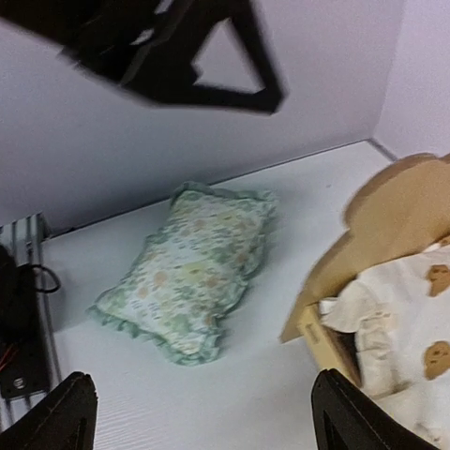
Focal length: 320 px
Judged by distance to the camera, the headboard located at (423, 197) versus the pillow located at (193, 267) is closer.
the way the headboard located at (423, 197) has to move sideways to be horizontally centred in the shot: left.
Vertical direction in the photo, the pillow located at (193, 267) to the headboard located at (423, 197): up.
In the frame, the pillow located at (193, 267) relative to the headboard located at (423, 197) is on the left.
